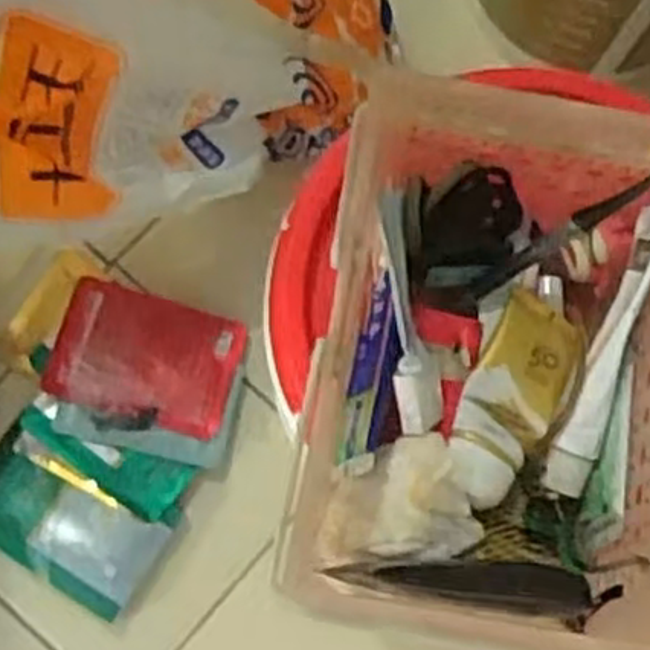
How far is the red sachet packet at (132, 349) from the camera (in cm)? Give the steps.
Edge pixels: (56, 334), (233, 391)
Actual span: about 17.7 cm
Span in pixels = sqrt((233 - 56)^2 + (391 - 334)^2) = 186 px
Focal length: about 1070 px
Distance from the camera = focal length * actual span / span in pixels = 1070 * 17.7 / 186 = 101.8 cm
